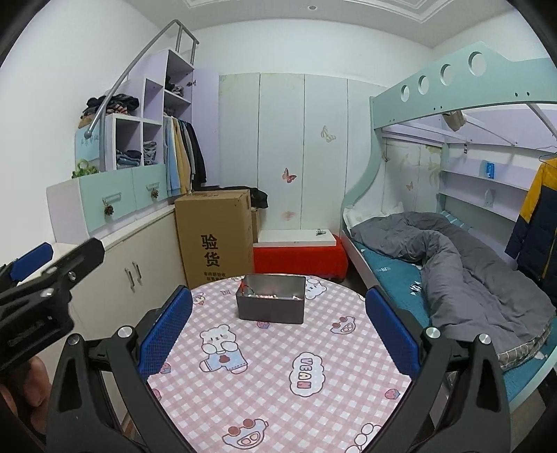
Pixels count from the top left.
| the spot at pixel [300, 249] observed depth (feet) | 5.5 |
| depth of the spot at pixel [303, 183] (feet) | 6.2 |
| depth of the spot at pixel [302, 404] (feet) | 0.8 |
| estimated 3D distance, the spot at pixel [300, 249] to the spot at pixel [223, 147] (feet) | 3.6 |
| camera-to-spot at pixel [297, 273] distance (feet) | 5.7 |
